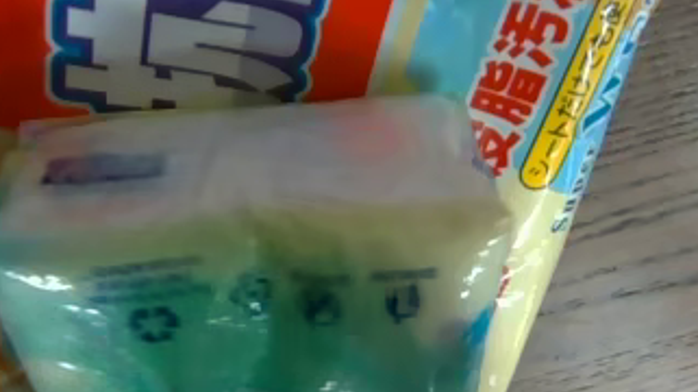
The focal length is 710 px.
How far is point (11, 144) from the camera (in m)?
0.079
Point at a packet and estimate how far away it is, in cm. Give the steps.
Position in the image: (238, 260)
Edges: (30, 373), (481, 344)
Size in pixels = √((481 − 30)² + (373 − 344)²) = 452 px
Physical size ≈ 4.3 cm
Distance = focal length × physical size / size in pixels = 710 × 4.3 / 452 = 6.8 cm
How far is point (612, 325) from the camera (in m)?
0.149
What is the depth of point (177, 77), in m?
0.080
